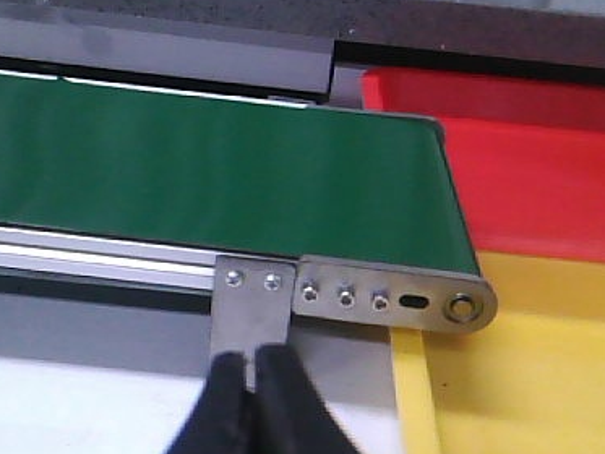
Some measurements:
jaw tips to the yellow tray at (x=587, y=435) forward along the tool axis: 19 centimetres
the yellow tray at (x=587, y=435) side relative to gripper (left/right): right
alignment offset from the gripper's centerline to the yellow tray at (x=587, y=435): right: 14 centimetres / down: 14 centimetres
